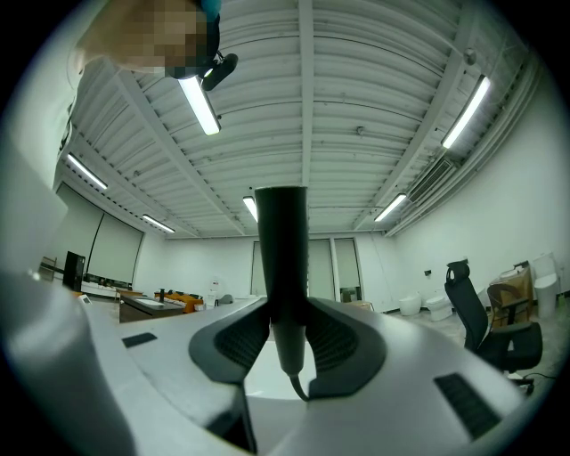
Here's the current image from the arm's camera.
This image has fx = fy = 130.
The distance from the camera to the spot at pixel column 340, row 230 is 418 centimetres.
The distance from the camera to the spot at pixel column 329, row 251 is 421 centimetres.
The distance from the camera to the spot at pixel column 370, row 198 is 290 centimetres.
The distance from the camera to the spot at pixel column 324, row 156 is 194 centimetres.
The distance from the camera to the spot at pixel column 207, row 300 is 335 centimetres.
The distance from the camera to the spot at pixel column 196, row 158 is 181 centimetres.
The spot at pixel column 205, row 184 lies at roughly 231 centimetres from the camera.
